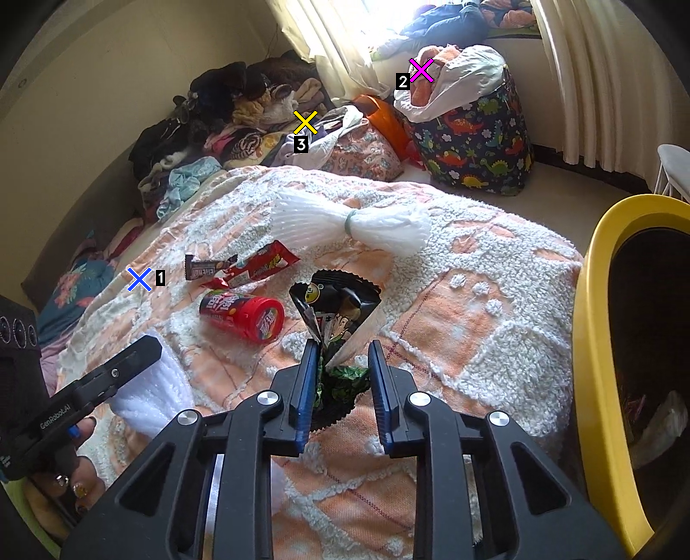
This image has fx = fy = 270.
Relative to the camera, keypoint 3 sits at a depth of 140.9cm.
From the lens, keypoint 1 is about 46.5cm away.
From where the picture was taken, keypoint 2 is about 71.8cm away.
